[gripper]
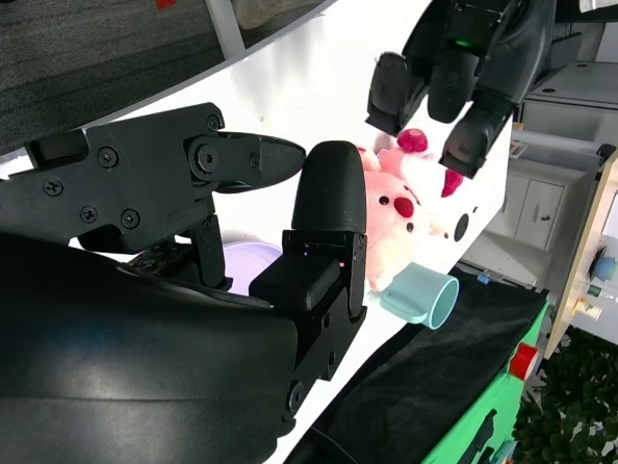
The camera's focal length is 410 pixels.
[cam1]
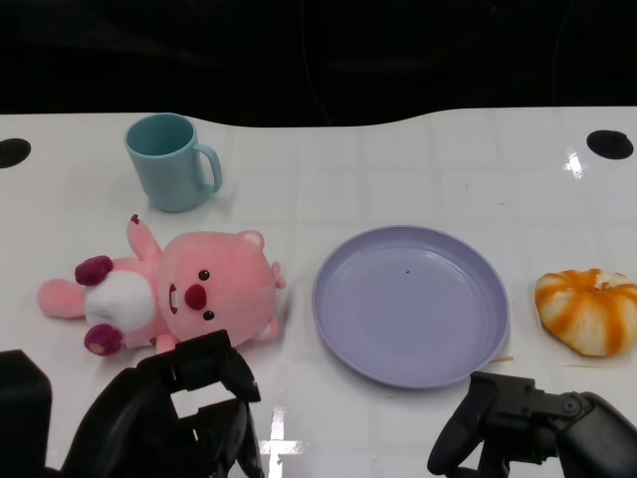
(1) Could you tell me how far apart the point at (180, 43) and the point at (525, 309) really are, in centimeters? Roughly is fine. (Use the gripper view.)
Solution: Somewhere around 113 cm.
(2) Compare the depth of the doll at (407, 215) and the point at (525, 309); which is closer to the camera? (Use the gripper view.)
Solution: The doll at (407, 215) is in front.
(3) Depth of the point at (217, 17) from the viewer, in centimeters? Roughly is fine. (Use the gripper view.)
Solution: Looks like 102 cm.
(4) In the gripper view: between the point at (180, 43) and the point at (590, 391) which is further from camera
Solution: The point at (590, 391) lies farther out.
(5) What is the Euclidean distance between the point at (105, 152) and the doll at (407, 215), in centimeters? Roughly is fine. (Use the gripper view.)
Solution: Roughly 38 cm in a straight line.
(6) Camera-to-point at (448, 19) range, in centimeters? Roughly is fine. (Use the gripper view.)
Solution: The depth is 24 cm.
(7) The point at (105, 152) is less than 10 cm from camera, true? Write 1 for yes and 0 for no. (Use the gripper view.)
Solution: 1
